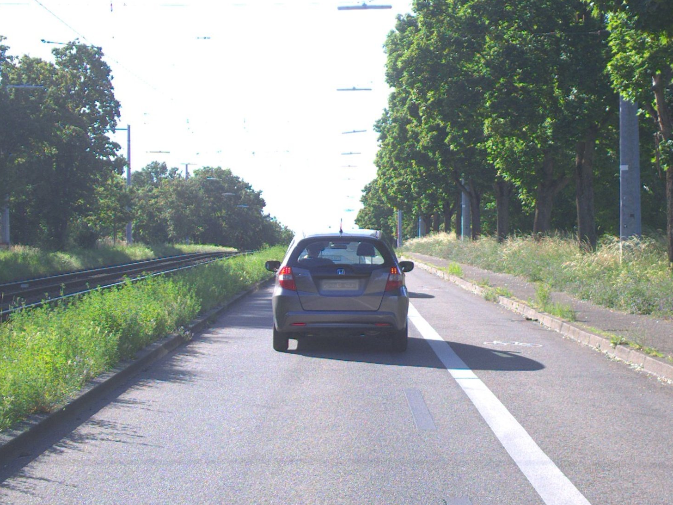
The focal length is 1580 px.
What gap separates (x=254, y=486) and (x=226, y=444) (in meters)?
1.71

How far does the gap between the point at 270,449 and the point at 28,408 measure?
173 centimetres

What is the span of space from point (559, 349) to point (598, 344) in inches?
50.2

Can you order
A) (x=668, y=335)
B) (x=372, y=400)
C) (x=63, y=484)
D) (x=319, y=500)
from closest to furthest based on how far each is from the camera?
(x=319, y=500) → (x=63, y=484) → (x=372, y=400) → (x=668, y=335)

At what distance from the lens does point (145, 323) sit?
1690cm

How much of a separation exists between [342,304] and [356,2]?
96.4ft

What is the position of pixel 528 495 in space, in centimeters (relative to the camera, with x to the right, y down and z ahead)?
(111, 140, 919)

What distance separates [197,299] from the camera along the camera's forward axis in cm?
2355

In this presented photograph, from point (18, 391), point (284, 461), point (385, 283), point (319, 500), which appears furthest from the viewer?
point (385, 283)

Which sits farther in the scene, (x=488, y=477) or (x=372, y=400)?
(x=372, y=400)

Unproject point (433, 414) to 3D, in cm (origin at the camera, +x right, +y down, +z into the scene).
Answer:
(79, 131, 1290)

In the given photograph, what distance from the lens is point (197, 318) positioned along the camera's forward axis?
2219cm

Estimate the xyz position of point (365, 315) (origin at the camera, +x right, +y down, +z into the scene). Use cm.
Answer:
(34, 72, 1839)

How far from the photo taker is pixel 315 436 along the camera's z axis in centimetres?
1151

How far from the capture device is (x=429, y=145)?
2998 inches

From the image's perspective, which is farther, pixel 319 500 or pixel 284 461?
pixel 284 461

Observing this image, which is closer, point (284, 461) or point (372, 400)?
point (284, 461)

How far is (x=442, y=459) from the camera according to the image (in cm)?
1045

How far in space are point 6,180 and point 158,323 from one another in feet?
203

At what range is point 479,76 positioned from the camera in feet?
137

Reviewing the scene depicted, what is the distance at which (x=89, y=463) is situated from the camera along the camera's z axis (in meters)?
10.3

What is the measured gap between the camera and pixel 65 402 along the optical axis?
11843 millimetres

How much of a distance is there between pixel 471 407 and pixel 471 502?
15.1ft
